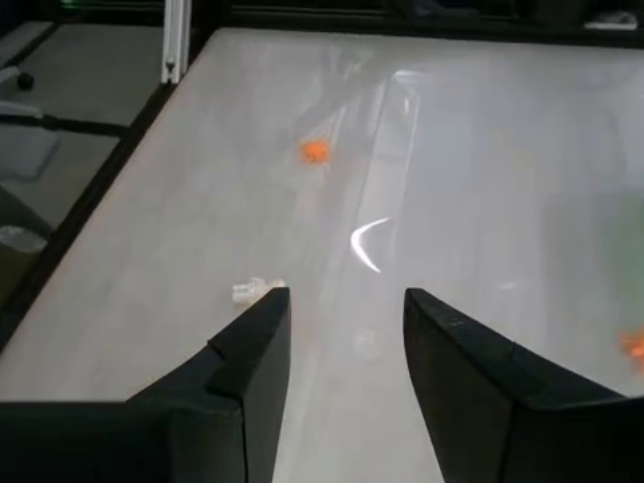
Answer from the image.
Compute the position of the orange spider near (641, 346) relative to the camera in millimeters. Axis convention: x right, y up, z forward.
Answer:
(189, -63, 251)
